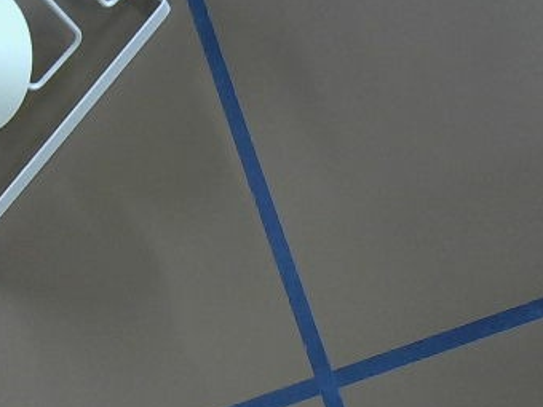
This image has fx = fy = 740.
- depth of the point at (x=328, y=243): 0.413 metres
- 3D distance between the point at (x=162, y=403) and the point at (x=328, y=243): 0.127 metres
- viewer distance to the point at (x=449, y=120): 0.419 metres
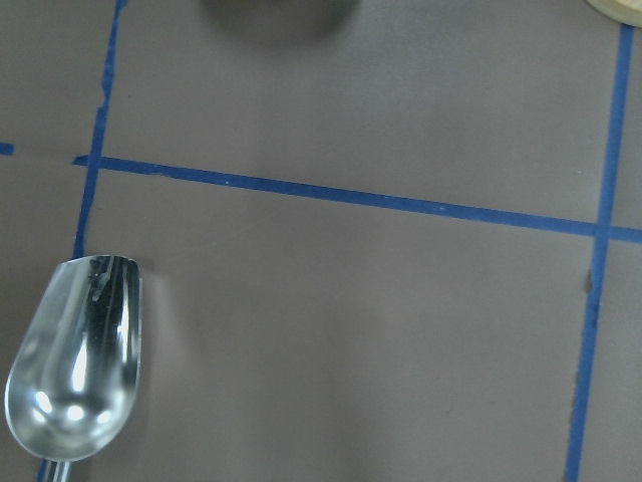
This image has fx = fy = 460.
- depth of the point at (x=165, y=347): 0.372 metres
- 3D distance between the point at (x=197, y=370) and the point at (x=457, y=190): 0.248 metres
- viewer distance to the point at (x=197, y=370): 0.369 metres
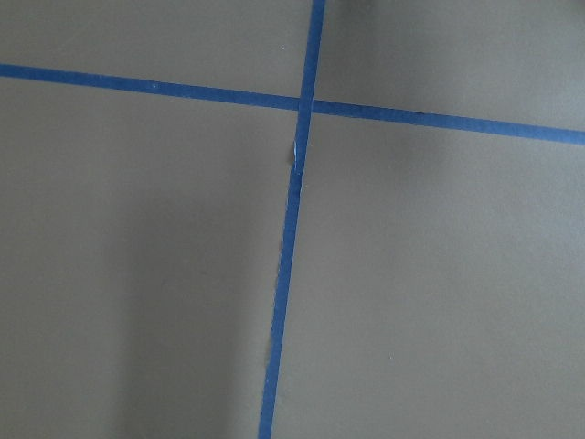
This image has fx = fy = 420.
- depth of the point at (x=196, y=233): 0.330 metres
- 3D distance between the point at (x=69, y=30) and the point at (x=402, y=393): 0.385 metres
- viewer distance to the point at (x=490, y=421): 0.328 metres
